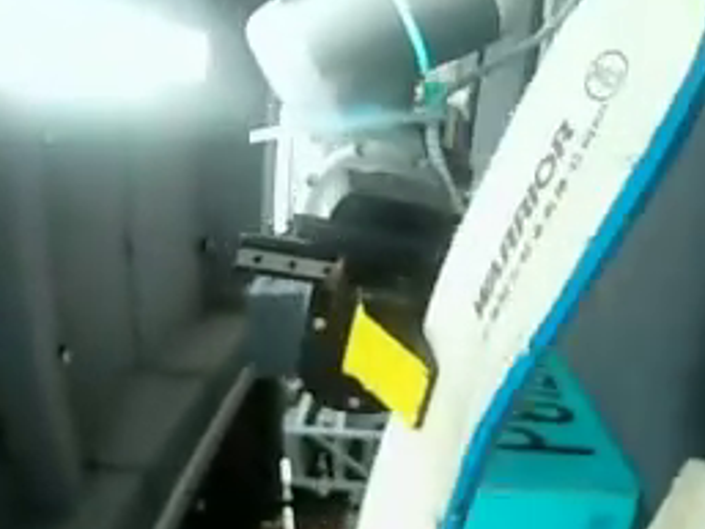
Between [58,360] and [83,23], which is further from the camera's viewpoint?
[58,360]

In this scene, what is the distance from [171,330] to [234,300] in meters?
1.33

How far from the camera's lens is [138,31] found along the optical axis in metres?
3.46

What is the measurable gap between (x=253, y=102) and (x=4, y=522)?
4207 mm

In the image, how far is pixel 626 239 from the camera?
487 mm

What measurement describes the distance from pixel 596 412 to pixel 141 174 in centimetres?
422.8

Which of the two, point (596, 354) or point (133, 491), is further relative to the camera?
point (133, 491)

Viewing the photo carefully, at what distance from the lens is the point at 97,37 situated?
10.196ft

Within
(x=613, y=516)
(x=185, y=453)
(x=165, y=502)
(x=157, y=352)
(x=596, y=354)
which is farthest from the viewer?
(x=157, y=352)

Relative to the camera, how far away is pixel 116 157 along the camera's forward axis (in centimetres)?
384.8

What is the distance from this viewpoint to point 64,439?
125.69 inches

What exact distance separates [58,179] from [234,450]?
2.51m

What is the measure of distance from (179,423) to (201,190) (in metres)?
2.15

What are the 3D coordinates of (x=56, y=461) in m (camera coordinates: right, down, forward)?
(-1.905, 1.051, 3.143)

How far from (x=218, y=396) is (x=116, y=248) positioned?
1.59m

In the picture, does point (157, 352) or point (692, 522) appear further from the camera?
point (157, 352)

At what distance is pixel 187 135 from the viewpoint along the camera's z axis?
4840 millimetres

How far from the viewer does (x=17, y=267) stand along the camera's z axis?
2.88m

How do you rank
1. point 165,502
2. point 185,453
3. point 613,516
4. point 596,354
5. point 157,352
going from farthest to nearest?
point 157,352 → point 185,453 → point 165,502 → point 596,354 → point 613,516

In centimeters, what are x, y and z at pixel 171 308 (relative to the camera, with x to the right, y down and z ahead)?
(-155.6, 29.8, 482.2)

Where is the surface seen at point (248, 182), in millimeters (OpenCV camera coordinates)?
(-1075, -871, 5871)

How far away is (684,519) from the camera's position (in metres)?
0.23

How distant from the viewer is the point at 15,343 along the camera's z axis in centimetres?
289.0
